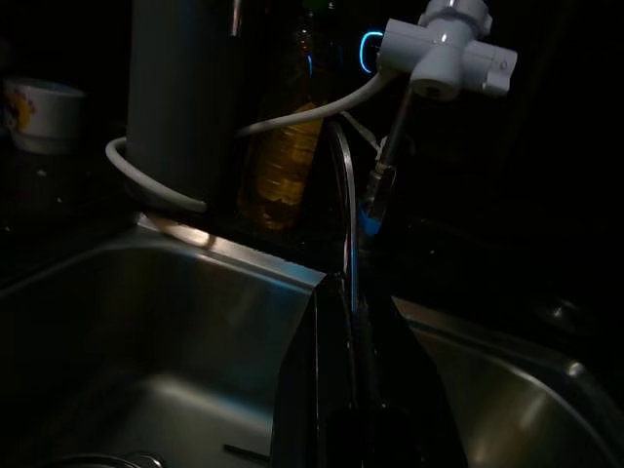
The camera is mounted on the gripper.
Pixel 38,449: more than 17 cm from the lens or not? Answer yes or no.
yes

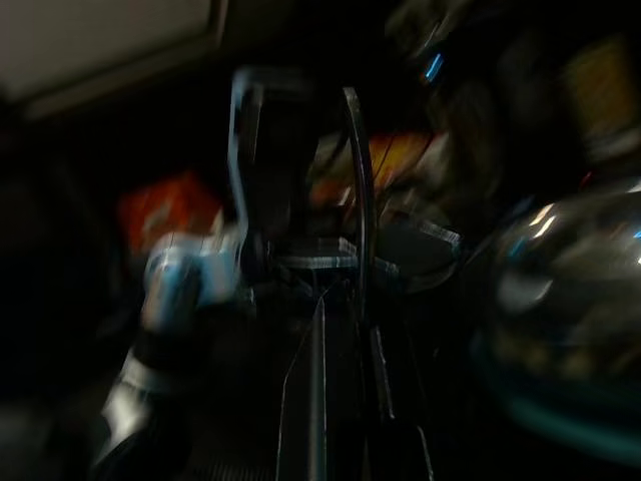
Pixel 344,369: more than 6 cm from the lens or not? Answer yes or no.
yes

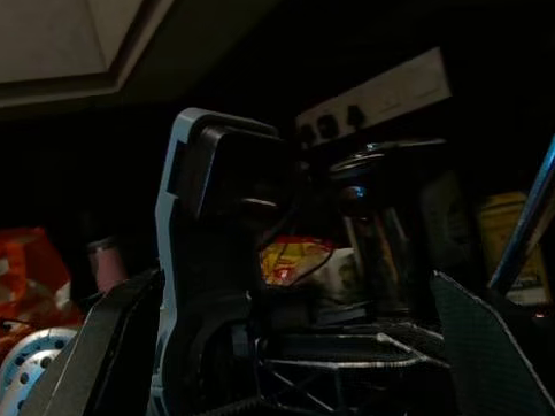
Pixel 95,46: more than 50 cm from the lens or not? Answer yes or no.
yes

